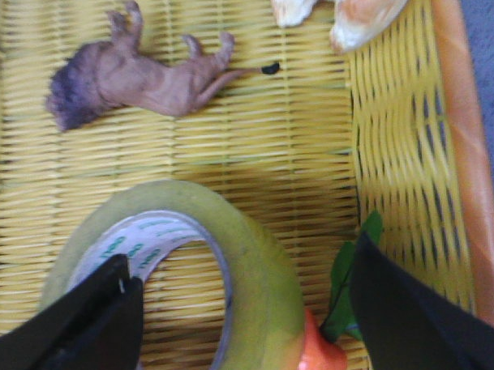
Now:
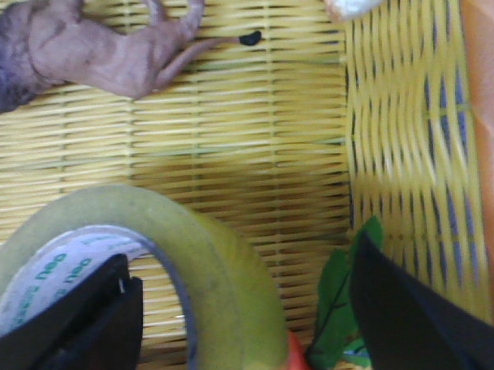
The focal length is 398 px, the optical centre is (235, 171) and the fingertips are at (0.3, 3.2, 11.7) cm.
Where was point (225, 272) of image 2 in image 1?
[253, 241]
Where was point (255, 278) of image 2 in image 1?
[277, 250]
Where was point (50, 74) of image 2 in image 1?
[112, 99]
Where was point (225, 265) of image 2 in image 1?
[253, 236]
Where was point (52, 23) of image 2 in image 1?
[115, 59]
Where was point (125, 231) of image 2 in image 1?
[175, 214]
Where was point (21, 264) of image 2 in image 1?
[91, 243]
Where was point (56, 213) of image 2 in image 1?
[119, 203]
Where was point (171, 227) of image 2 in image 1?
[211, 210]
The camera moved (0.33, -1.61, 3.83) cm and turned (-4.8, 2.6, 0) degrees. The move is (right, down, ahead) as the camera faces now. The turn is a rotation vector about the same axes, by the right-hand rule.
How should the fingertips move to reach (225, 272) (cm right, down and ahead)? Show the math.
Match in image 1: (253, 241)
Lens distortion: small
With the camera's turn undone = (253, 241) rotated by (4.8, -2.6, 0) degrees = (235, 207)
Shift in y = 207 - 272 = -65 px
Pixels from centre = 207 - 171 = 36 px
Depth = (focal length × move down - pixels from centre × move ahead) / shift = (398 × (-1.61) - 36 × 3.83) / (-65) = (-640.78 - 137.88) / (-65) = -778.66 / (-65) = 12.0 cm
Right of the camera = (x - centre x) × depth / focal length = (225 - 235) × 12.0 / 398 = -0.3 cm
Down from the camera = (y - centre y) × depth / focal length = (272 - 171) × 12.0 / 398 = 3.0 cm
From the fingertips = (right, down, depth) - fingertips = (-0.3, 3.0, 12.0) - (0.3, 3.2, 11.7) = (-0.6, -0.2, 0.3) cm
Between the fingers? yes
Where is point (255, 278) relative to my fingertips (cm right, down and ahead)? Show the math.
Match in image 1: (277, 250)
Lens distortion: small
With the camera's turn undone = (277, 250) rotated by (4.8, -2.6, 0) degrees = (258, 216)
Shift in y = 216 - 278 = -62 px
Pixels from centre = 216 - 171 = 45 px
Depth = (focal length × move down - pixels from centre × move ahead) / shift = (398 × (-1.61) - 45 × 3.83) / (-62) = (-640.78 - 172.35) / (-62) = -813.13 / (-62) = 13.1 cm
Right of the camera = (x - centre x) × depth / focal length = (255 - 235) × 13.1 / 398 = 0.7 cm
Down from the camera = (y - centre y) × depth / focal length = (278 - 171) × 13.1 / 398 = 3.5 cm
From the fingertips = (right, down, depth) - fingertips = (0.7, 3.5, 13.1) - (0.3, 3.2, 11.7) = (0.4, 0.3, 1.4) cm
Between the fingers? maybe
